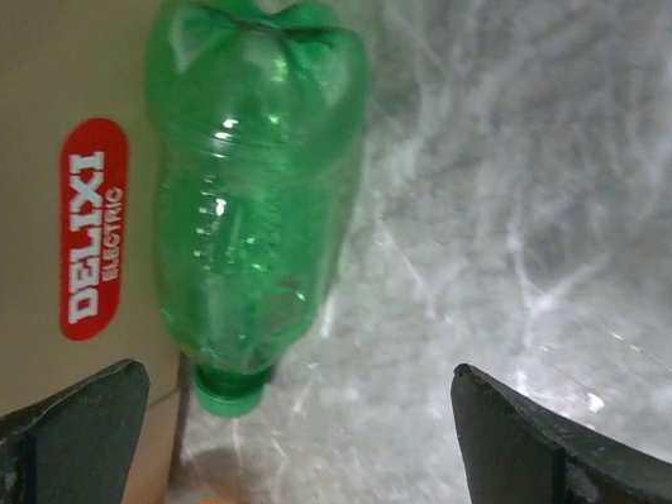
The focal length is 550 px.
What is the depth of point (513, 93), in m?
0.16
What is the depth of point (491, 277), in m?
0.18
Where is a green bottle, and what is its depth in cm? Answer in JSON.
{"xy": [256, 75], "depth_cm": 13.6}
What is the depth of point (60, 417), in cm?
10.1
